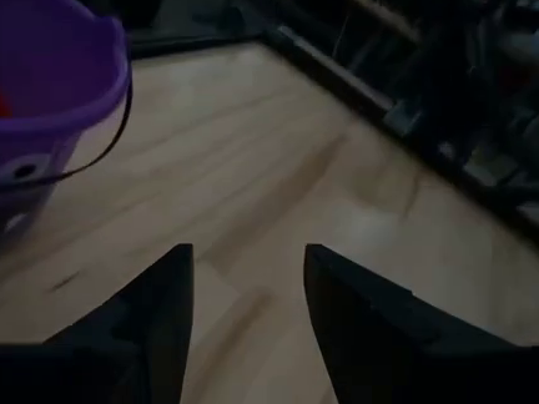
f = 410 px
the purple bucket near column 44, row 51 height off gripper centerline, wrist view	5.4 cm up
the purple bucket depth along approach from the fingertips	17.6 cm
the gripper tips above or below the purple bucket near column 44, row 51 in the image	below
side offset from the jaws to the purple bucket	12.0 cm left
